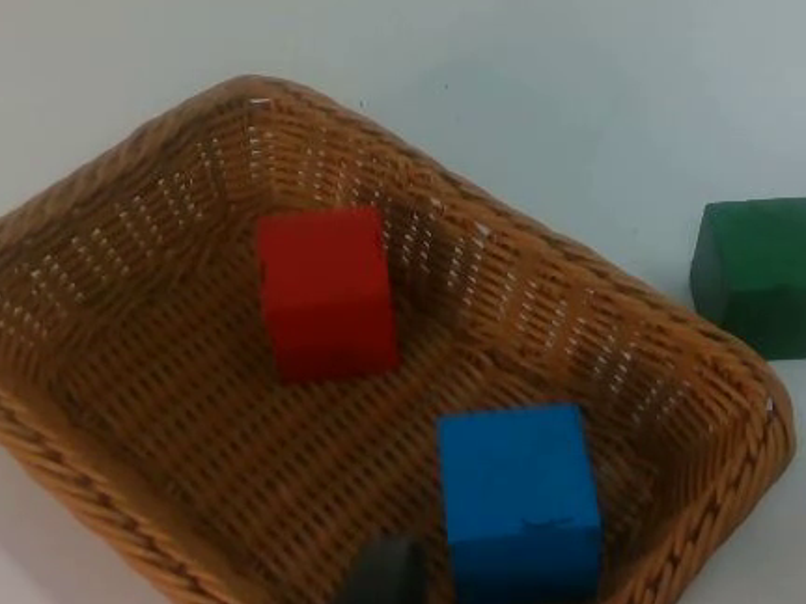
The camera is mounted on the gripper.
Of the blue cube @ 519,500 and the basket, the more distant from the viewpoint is the basket.
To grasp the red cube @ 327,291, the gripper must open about 5.1 cm.
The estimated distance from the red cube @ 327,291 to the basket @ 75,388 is 11.7 cm.
